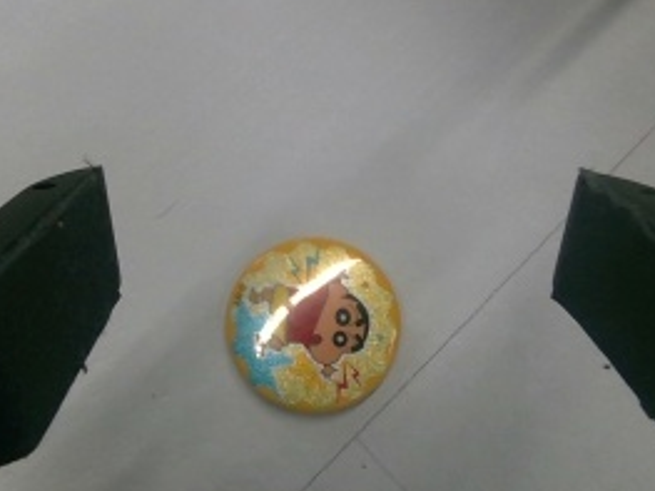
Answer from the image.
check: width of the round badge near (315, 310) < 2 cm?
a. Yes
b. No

b. No

